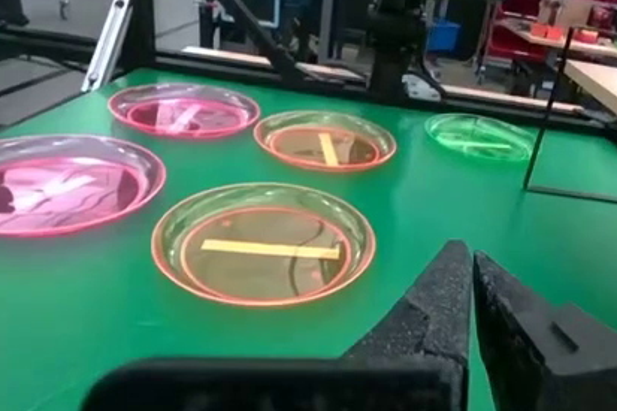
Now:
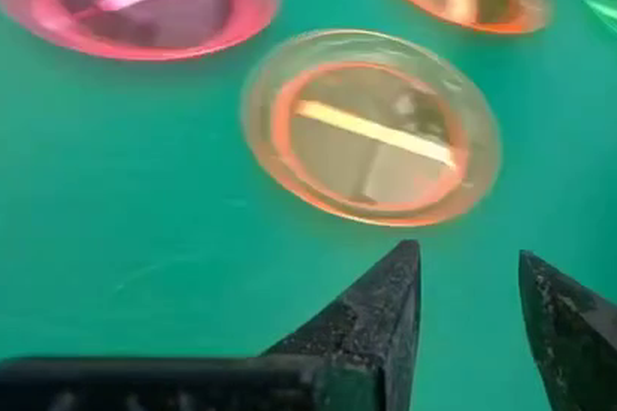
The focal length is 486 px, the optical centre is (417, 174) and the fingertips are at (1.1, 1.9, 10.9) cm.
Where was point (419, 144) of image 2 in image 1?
[310, 251]
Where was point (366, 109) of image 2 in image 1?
[259, 236]
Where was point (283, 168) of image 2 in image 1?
[191, 289]
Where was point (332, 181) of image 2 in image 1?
[237, 290]
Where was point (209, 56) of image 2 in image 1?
[113, 225]
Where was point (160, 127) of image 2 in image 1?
[70, 281]
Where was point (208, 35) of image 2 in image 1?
[110, 210]
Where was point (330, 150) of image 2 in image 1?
[232, 269]
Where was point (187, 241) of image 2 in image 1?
[104, 359]
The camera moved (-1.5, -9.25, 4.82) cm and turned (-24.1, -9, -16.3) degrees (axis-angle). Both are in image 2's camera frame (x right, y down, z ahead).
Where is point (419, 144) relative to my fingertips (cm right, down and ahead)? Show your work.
Match in image 1: (310, 251)
Lens distortion: small
Corrected for the turn = (310, 251) rotated by (24.1, 9, 16.3) degrees = (398, 23)
Shift in y = 23 - 144 = -121 px
Pixels from centre = 23 - 174 = -151 px
Depth = (focal length * move down - pixels from centre * move ahead) / shift = (486 * (-9.25) - (-151) * 4.82) / (-121) = (-4495.5 - (-727.82)) / (-121) = -3767.68 / (-121) = 31.1 cm
Right of the camera = (x - centre x) * depth / focal length = (419 - 417) * 31.1 / 486 = 0.1 cm
Down from the camera = (y - centre y) * depth / focal length = (144 - 174) * 31.1 / 486 = -1.9 cm
From the fingertips = (right, down, depth) - fingertips = (0.1, -1.9, 31.1) - (1.1, 1.9, 10.9) = (-1.0, -3.8, 20.2) cm
If I closed now, would that point be between the fingertips? no
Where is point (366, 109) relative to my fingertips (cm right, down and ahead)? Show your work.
Match in image 1: (259, 236)
Lens distortion: small
Corrected for the turn = (259, 236) rotated by (24.1, 9, 16.3) degrees = (353, -7)
Shift in y = -7 - 109 = -116 px
Pixels from centre = -7 - 174 = -181 px
Depth = (focal length * move down - pixels from centre * move ahead) / shift = (486 * (-9.25) - (-181) * 4.82) / (-116) = (-4495.5 - (-872.42)) / (-116) = -3623.08 / (-116) = 31.2 cm
Right of the camera = (x - centre x) * depth / focal length = (366 - 417) * 31.2 / 486 = -3.3 cm
Down from the camera = (y - centre y) * depth / focal length = (109 - 174) * 31.2 / 486 = -4.2 cm
From the fingertips = (right, down, depth) - fingertips = (-3.3, -4.2, 31.2) - (1.1, 1.9, 10.9) = (-4.4, -6.1, 20.3) cm
If I closed now, would that point be between the fingertips? no
